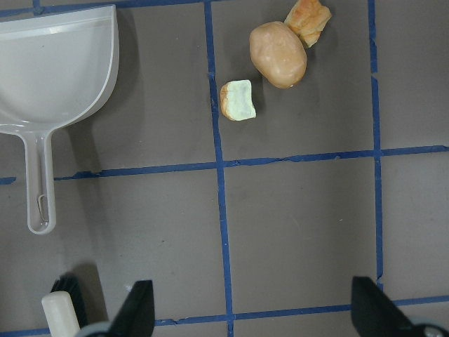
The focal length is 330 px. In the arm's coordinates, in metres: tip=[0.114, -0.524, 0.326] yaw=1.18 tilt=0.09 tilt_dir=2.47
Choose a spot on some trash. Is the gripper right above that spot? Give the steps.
Trash: pixel (276, 54)
Spot straight below the gripper: (229, 201)
Gap right in the picture ≈ 0.061 m
Gap up in the picture ≈ 0.195 m
Picture right, in the arm's axes = (cos(yaw), sin(yaw)) = (cos(1.18), sin(1.18)) = (0.381, 0.925)
Picture up, in the arm's axes = (-sin(yaw), cos(yaw)) = (-0.925, 0.381)
Move = gap right × picture right + gap up × picture up = 0.061 × (0.381, 0.925) + 0.195 × (-0.925, 0.381) = (-0.157, 0.131) m
Goal = tip + move = (0.114, -0.524) + (-0.157, 0.131) = (-0.043, -0.393) m
Distance to move = √((-0.157)² + 0.131²) = 0.204 m
Lined up (within 0.02 m)? 0.204 ≥ 0.02, so no
